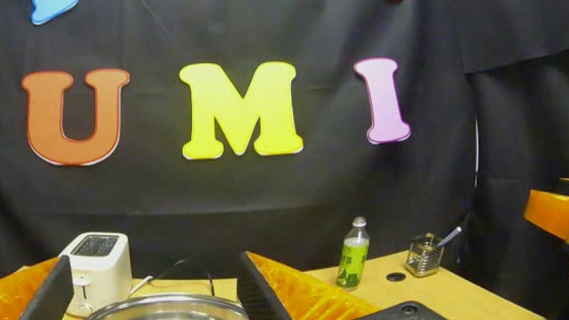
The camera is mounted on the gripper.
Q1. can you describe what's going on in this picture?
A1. a gripper with orange fingers is facing a light wooden table with a white toaster, a bottle with a green label and a metal holder with a utensil in it. there's also a round, shiny metal-rimmed thing at the bottom edge. behind the table is a black cloth with big colorful letters on it, including a u, an m and an i.

Q2. Kindly provide the distance between the white toaster at pixel (x=96, y=269) and pixel (x=358, y=244). Tell me briefly.
A2. Straight line: 21.1 inches.

Q3. Which is further off, the white toaster at pixel (x=96, y=269) or pixel (x=317, y=153)? Tell me briefly.
A3. The more distant is pixel (x=317, y=153).

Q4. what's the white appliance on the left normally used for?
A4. it's normally used for toasting slices of bread.

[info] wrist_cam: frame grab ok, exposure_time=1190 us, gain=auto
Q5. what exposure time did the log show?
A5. 1190 us

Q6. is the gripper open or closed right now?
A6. it looks open, with the orange fingers spread apart.

Q7. What depth does the camera see pixel (x=103, y=284) at? Tell me briefly.
A7. Depth: 20.0 inches.

